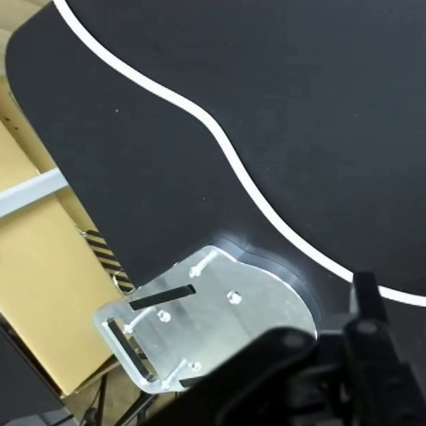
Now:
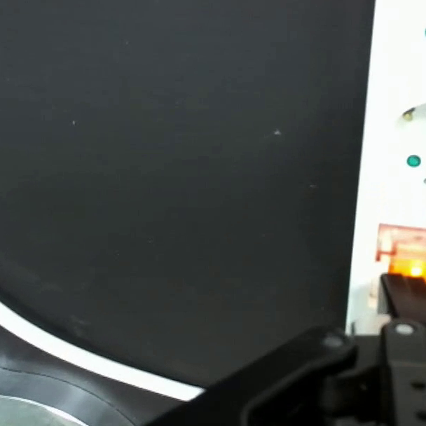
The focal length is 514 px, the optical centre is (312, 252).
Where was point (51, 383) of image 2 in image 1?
[275, 265]
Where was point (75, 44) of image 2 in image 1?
[375, 75]
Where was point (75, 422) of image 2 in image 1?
[290, 290]
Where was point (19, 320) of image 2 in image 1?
[279, 220]
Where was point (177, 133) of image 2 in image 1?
[414, 130]
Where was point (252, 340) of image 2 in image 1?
[415, 256]
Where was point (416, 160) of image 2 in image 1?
out of view
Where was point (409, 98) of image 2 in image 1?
out of view
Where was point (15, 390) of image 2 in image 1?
[255, 264]
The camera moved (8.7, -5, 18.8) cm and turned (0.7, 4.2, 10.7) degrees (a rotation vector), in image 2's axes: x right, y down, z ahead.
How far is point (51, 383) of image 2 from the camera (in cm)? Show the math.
In image 1: (275, 265)
Lens distortion: small
With the camera's turn undone = (275, 265) rotated by (-0.7, -4.2, -10.7) degrees = (241, 282)
Parallax in x = 241 − 51 = 190 px
Pixels from centre = 241 − 312 = -71 px
Depth = (focal length × move right − pixels from centre × move ahead) ÷ parallax = (514 × 8.7 − (-71) × 18.8) ÷ 190 = (4471.8 − (-1334.8)) ÷ 190 = 5806.6 ÷ 190 = 30.6 cm
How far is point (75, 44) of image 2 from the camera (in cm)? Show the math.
In image 1: (375, 75)
Lens distortion: small
With the camera's turn undone = (375, 75) rotated by (-0.7, -4.2, -10.7) degrees = (304, 78)
Parallax in x = 304 − 75 = 229 px
Pixels from centre = 304 − 312 = -8 px
Depth = (focal length × move right − pixels from centre × move ahead) ÷ parallax = (514 × 8.7 − (-8) × 18.8) ÷ 229 = (4471.8 − (-150.4)) ÷ 229 = 4622.2 ÷ 229 = 20.2 cm
